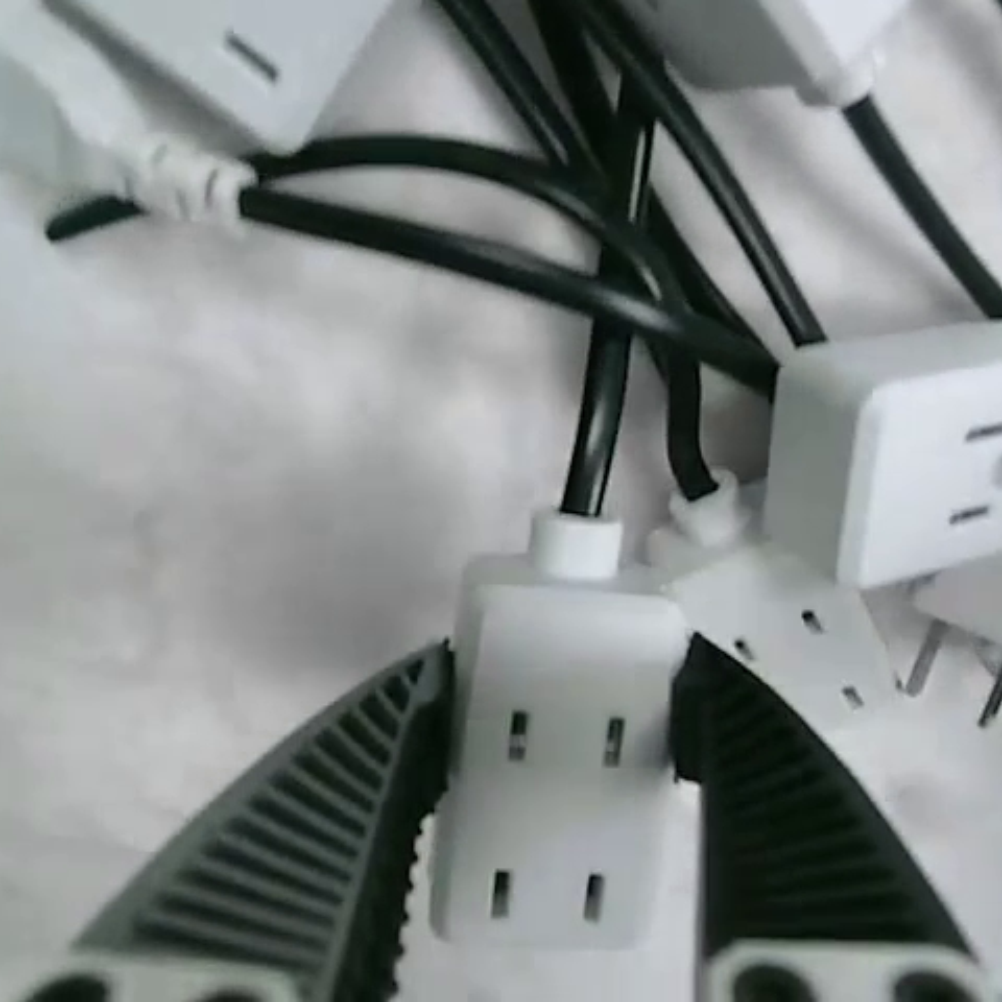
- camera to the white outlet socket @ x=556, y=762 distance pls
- 12.1 centimetres
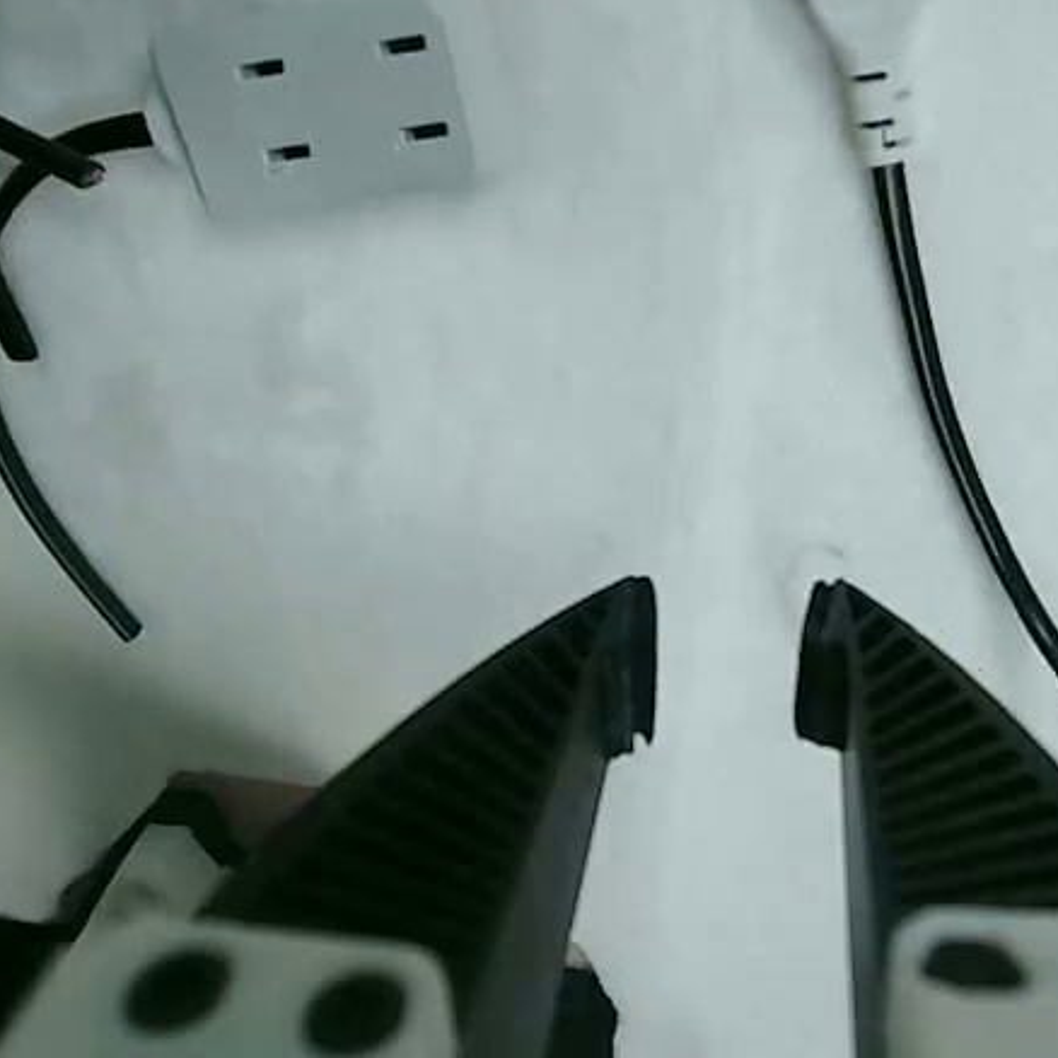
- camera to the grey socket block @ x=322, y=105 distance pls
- 15.9 centimetres
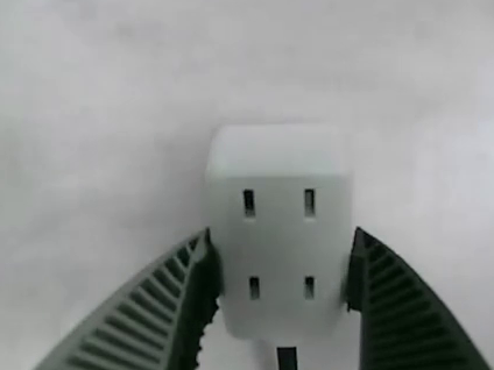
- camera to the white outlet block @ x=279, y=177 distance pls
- 9.9 centimetres
